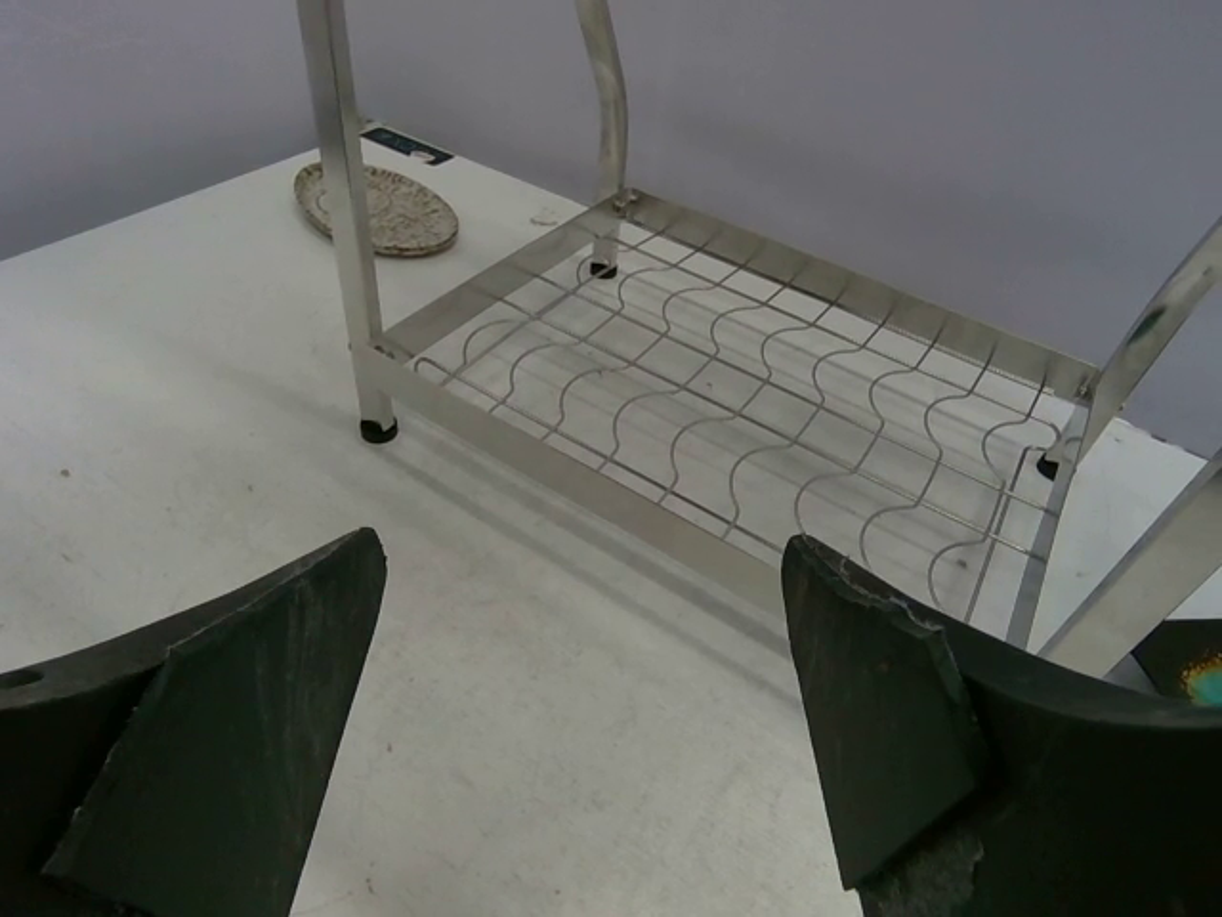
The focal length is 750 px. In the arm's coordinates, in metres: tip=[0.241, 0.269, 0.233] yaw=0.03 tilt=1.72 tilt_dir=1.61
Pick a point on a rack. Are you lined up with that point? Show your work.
Rack: pixel (715, 386)
Where the gripper would land, going straight down: (554, 915)
Error right in the image ≈ 0.093 m
Error up in the image ≈ 0.343 m
Image right, in the arm's axes = (cos(yaw), sin(yaw)) = (cos(0.03), sin(0.03)) = (1.000, 0.030)
Image up, in the arm's axes = (-sin(yaw), cos(yaw)) = (-0.030, 1.000)
Move = error right × image right + error up × image up = 0.093 × (1.000, 0.030) + 0.343 × (-0.030, 1.000) = (0.083, 0.346) m
New position = tip + move = (0.241, 0.269) + (0.083, 0.346) = (0.324, 0.615) m
Distance to move = √(0.083² + 0.346²) = 0.356 m
Lined up (within 0.02 m)? 0.356 ≥ 0.02, so no
